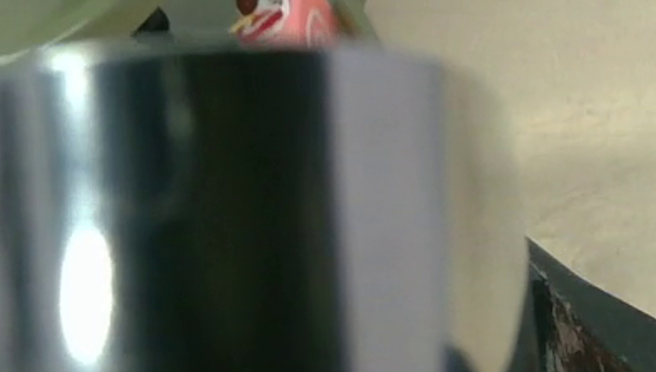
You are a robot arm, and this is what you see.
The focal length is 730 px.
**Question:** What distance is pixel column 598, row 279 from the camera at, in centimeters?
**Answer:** Roughly 29.6 cm from the viewpoint.

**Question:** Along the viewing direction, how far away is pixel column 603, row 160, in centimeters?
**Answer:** About 31.8 cm.

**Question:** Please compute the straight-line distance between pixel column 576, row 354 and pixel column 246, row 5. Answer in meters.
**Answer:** Somewhere around 0.302 m.

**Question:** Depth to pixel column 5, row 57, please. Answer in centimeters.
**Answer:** About 25.6 cm from the camera.

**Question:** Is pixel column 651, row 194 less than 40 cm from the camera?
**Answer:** Yes

